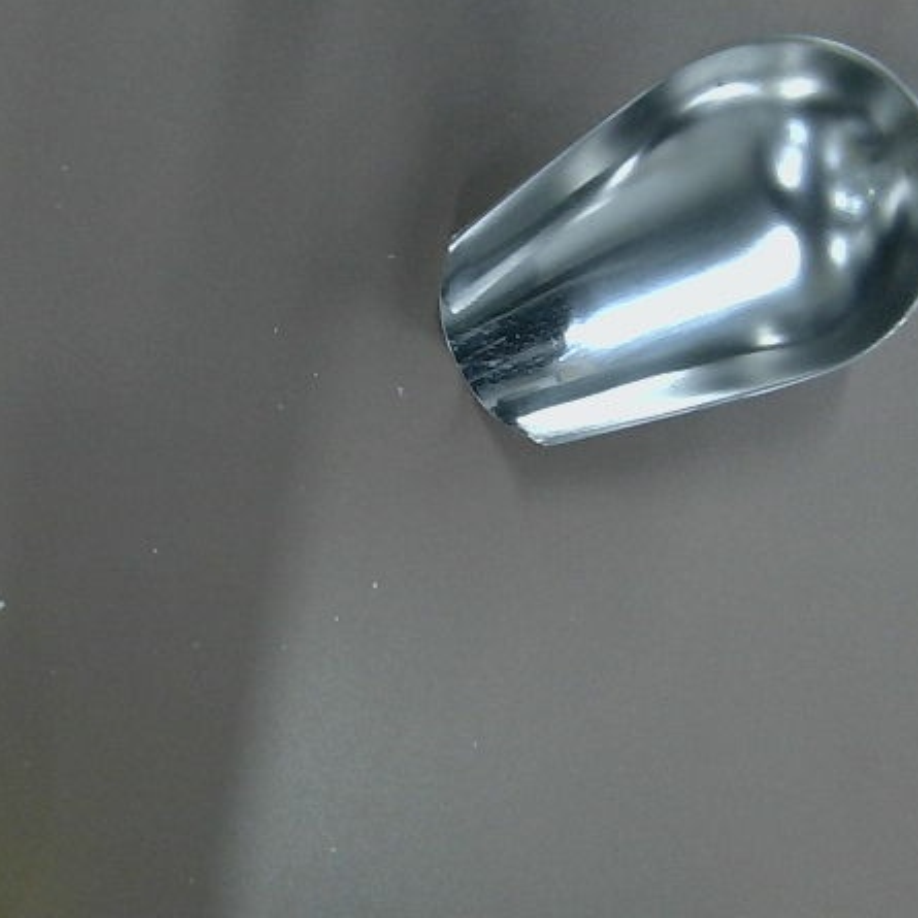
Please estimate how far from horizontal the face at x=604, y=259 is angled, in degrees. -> 9 degrees
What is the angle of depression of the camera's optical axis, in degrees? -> 85 degrees
